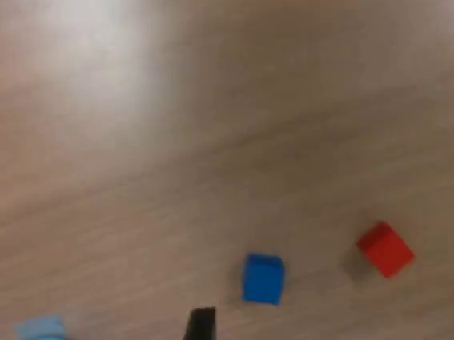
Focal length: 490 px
Input: For a two-finger grasp, how wide is the red cube?
Output: Approx. 2.5 centimeters
Input: Give me a length estimate for the red cube.
Output: Approx. 3.5 centimeters
Input: What depth does the camera see the red cube at?
Output: Approx. 33.4 centimeters
